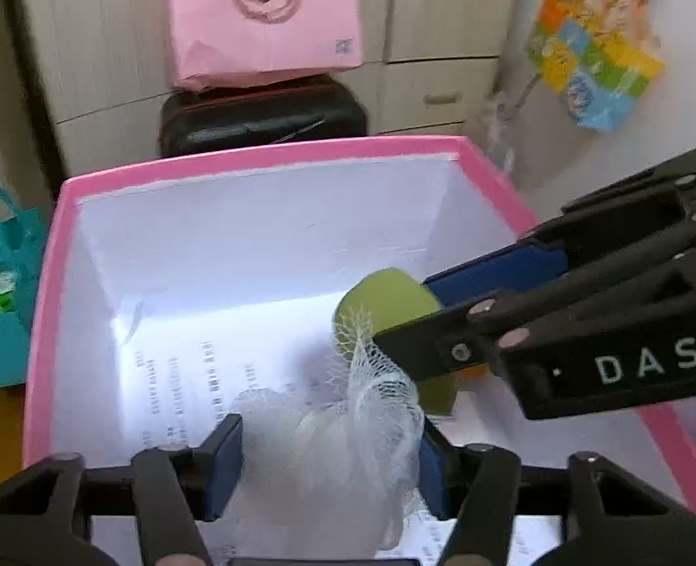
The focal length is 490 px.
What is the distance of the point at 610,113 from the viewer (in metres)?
0.797

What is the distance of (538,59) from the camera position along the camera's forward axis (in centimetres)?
89.7

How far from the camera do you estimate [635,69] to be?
70.5 cm

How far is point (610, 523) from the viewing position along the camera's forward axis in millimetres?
66

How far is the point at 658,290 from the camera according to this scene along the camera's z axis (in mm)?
80

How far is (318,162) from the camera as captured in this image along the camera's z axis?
24.0cm

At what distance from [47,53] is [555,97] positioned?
1.050 metres

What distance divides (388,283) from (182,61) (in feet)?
2.237

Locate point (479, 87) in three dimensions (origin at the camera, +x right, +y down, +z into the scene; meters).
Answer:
(0.343, -0.506, 1.173)

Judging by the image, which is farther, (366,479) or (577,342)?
(366,479)

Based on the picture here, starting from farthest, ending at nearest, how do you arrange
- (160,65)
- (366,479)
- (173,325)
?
1. (160,65)
2. (173,325)
3. (366,479)

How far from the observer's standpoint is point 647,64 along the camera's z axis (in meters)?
0.695

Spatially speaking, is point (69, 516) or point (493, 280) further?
point (493, 280)

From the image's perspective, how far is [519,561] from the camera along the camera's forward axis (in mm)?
195

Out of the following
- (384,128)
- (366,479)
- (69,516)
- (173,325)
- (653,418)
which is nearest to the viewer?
(69,516)

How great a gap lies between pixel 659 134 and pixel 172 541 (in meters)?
0.985

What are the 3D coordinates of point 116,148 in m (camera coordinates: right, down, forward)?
(-0.453, -0.272, 0.873)

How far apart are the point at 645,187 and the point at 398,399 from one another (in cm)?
11.2

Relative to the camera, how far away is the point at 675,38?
2.163 ft

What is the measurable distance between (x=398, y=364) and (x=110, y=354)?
0.583 ft

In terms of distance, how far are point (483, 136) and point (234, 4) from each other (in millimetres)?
728

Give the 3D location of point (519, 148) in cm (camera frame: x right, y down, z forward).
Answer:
(44.1, -34.6, 117.7)

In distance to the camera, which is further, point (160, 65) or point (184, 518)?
point (160, 65)
